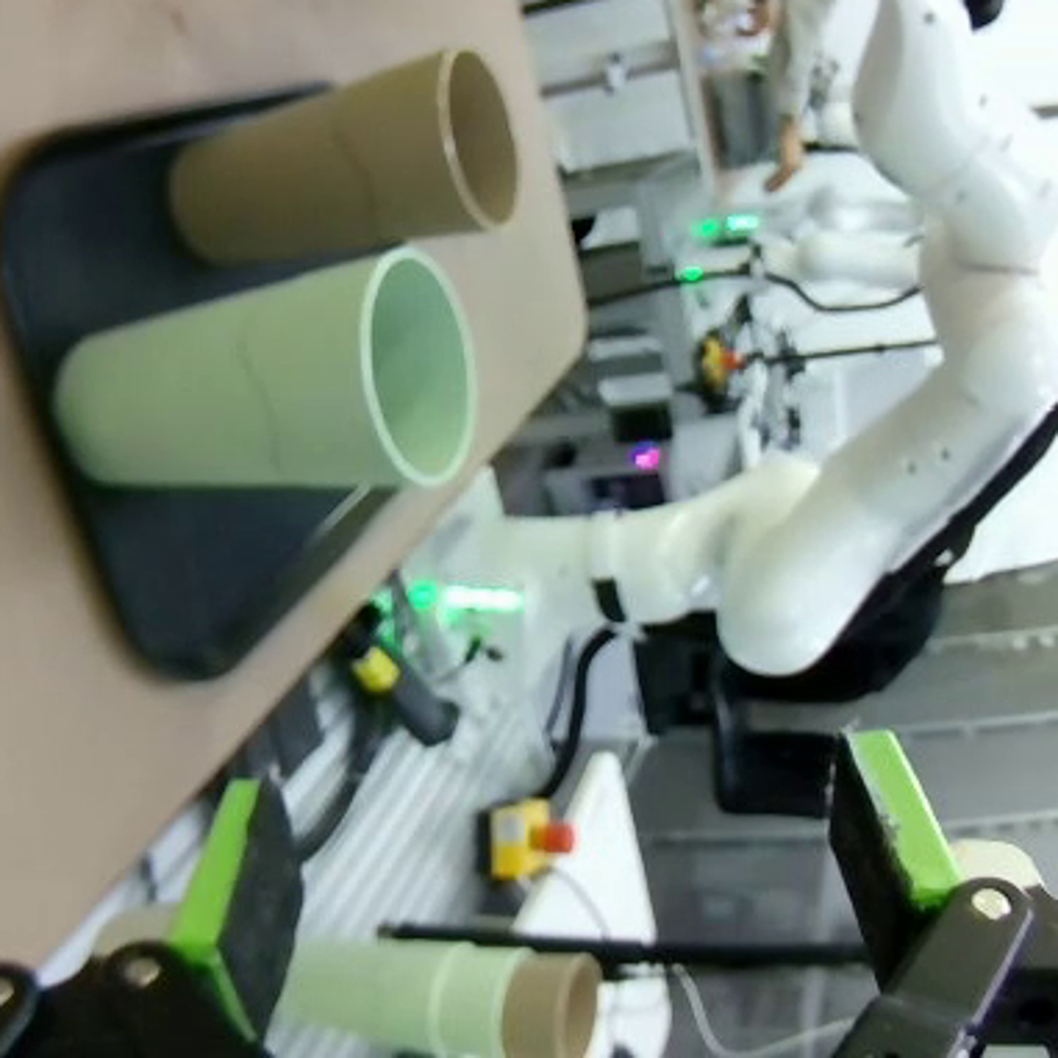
Width-wise, the mint cup at 323,379 comes in at 7.1 centimetres.
The mint cup at 323,379 and the black tray at 198,565 are 18.8 centimetres apart.
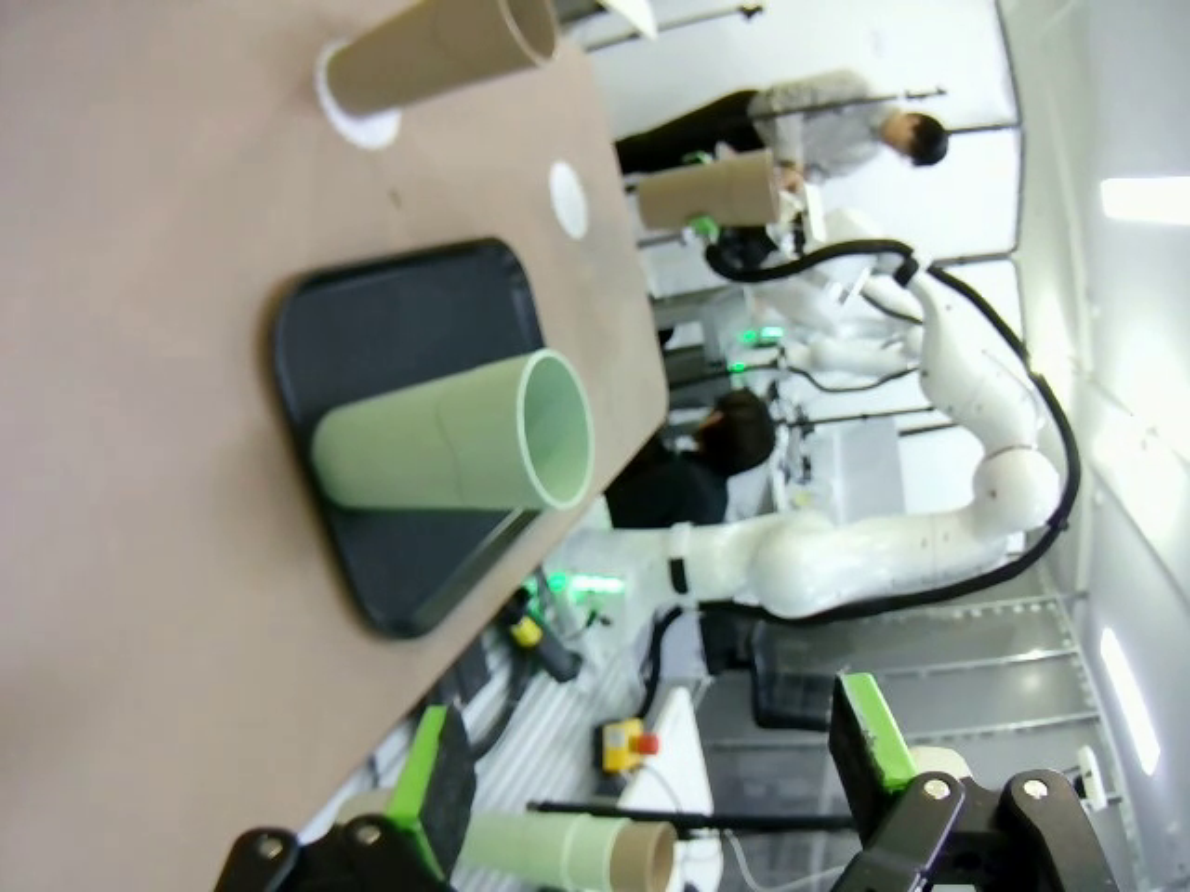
The mint cup at 489,437 and the black tray at 365,329 are 18.2 centimetres apart.
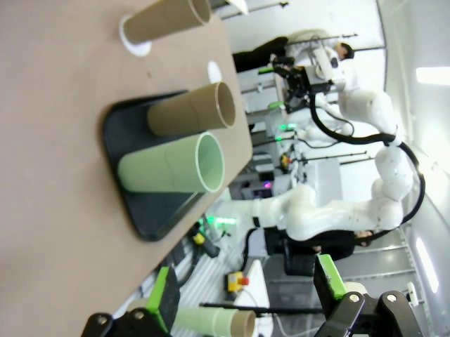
The taupe cup at 204,109 and the mint cup at 185,165 are 12.8 centimetres apart.
